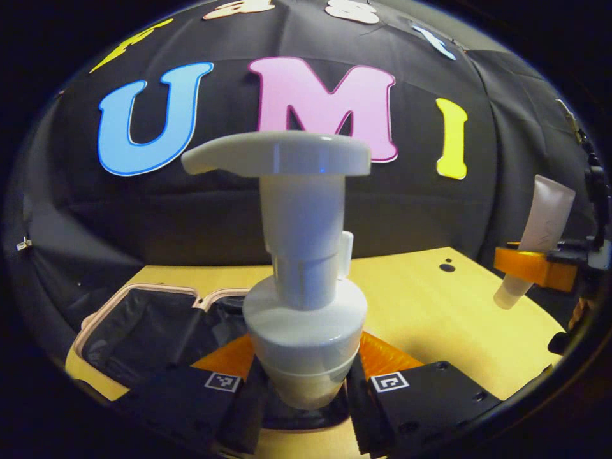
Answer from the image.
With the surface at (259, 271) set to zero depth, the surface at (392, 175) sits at -0.094 metres.
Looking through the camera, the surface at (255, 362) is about 0.088 metres away.
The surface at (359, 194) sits 0.483 metres from the camera.
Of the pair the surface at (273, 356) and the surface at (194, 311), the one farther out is the surface at (194, 311).
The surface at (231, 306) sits 0.346 metres from the camera.
